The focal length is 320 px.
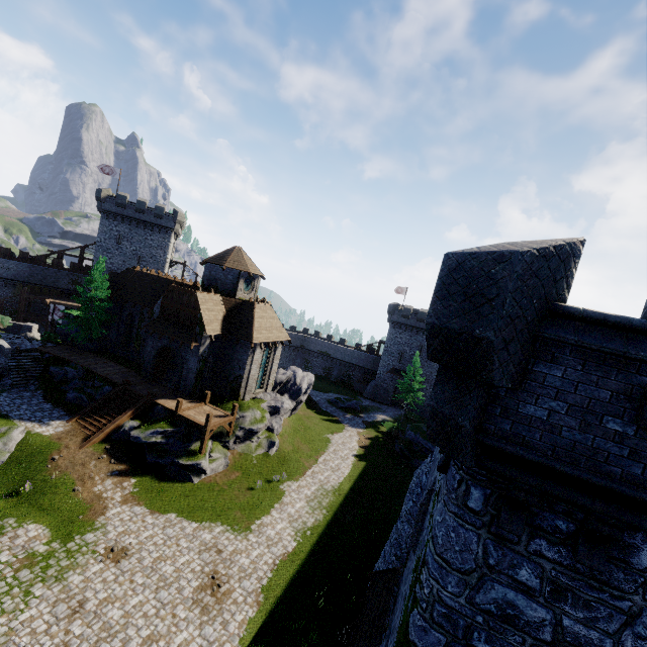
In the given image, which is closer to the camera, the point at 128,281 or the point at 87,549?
the point at 87,549

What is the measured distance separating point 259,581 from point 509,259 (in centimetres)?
2020

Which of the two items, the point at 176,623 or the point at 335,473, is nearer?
the point at 176,623

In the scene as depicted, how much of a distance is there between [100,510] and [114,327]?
21911 millimetres

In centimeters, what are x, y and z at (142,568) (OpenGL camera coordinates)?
(-908, -1227, -1619)

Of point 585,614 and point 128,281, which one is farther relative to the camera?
point 128,281

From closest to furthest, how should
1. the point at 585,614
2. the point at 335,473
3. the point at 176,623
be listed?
the point at 585,614
the point at 176,623
the point at 335,473

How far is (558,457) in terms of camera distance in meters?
4.39

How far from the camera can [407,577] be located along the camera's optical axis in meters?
8.79

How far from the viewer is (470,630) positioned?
5.21 m

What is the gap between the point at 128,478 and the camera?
21609mm

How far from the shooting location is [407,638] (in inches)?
228

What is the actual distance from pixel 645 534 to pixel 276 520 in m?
21.7

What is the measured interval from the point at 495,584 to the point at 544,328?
162 inches

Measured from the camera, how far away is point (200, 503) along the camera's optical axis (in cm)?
2153

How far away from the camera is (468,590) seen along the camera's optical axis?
523 cm

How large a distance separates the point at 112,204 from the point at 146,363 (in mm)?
31412

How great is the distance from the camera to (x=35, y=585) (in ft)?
46.8

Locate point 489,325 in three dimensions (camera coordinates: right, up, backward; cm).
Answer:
(219, -2, -427)

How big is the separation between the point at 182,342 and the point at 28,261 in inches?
1532

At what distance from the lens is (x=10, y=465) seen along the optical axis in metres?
19.5

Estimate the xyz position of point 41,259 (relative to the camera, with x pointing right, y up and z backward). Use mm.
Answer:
(-41857, 9544, -48094)

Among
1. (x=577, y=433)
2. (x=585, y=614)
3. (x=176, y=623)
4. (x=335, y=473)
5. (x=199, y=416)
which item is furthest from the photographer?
(x=335, y=473)
